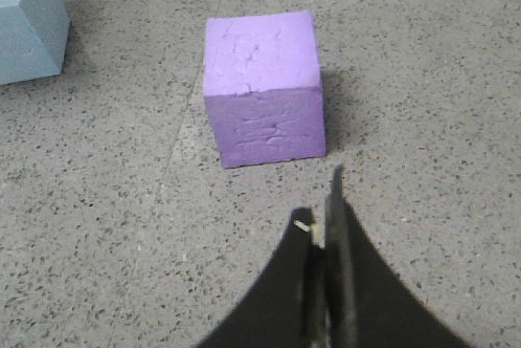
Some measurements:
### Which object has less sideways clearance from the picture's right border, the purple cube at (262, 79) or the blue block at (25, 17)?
The purple cube.

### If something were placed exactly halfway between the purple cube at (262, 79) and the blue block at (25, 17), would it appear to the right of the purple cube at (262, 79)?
No.

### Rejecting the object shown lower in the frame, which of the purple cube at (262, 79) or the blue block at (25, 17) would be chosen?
The blue block.

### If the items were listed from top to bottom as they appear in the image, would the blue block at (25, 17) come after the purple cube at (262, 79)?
No.

